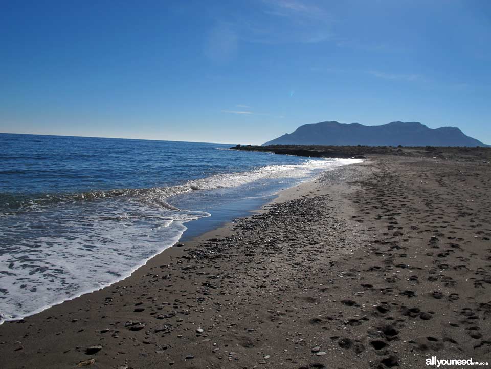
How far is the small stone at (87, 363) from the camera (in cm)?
305.3
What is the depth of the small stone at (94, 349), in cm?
329.3
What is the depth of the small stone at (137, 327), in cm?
371.7
